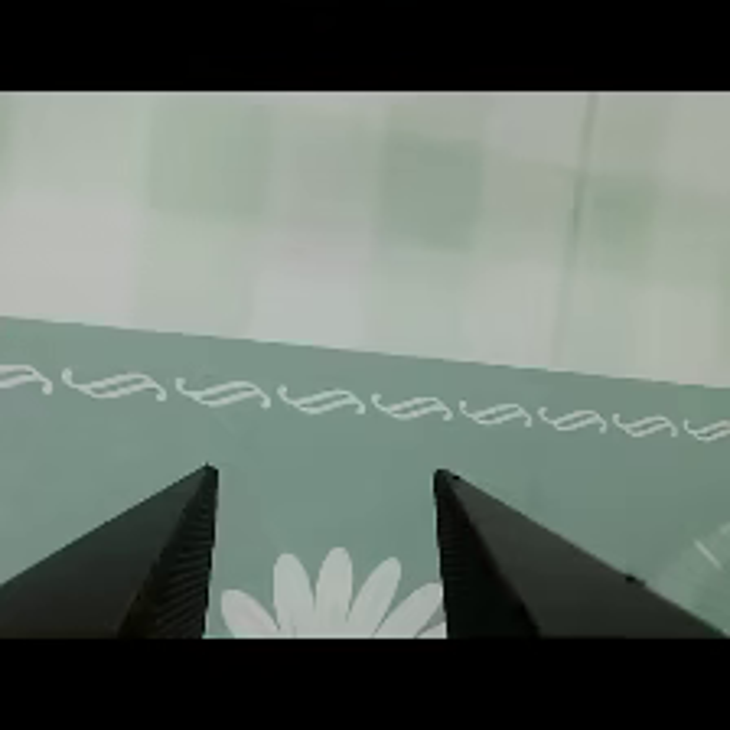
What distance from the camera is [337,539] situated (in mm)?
280

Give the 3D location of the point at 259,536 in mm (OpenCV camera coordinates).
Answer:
(-28, 55, 270)

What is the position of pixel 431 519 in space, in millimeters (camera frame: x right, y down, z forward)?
(34, 53, 291)

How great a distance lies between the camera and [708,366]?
0.32m

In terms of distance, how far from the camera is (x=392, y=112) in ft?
0.88

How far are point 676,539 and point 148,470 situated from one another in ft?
0.72

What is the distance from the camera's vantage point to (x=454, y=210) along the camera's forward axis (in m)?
0.28

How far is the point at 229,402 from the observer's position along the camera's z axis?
26.2cm

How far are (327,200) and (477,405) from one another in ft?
0.31

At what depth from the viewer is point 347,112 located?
263mm

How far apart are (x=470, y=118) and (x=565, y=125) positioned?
3.9 centimetres

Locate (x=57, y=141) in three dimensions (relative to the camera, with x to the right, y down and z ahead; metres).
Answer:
(-0.085, -0.071, 0.236)

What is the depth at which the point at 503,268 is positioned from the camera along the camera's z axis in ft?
0.95

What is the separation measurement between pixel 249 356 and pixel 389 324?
5.1 centimetres

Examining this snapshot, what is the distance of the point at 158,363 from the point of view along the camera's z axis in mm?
252

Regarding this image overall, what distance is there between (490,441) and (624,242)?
9.4cm

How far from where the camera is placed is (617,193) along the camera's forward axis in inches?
11.84

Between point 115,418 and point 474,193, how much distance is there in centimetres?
14.7
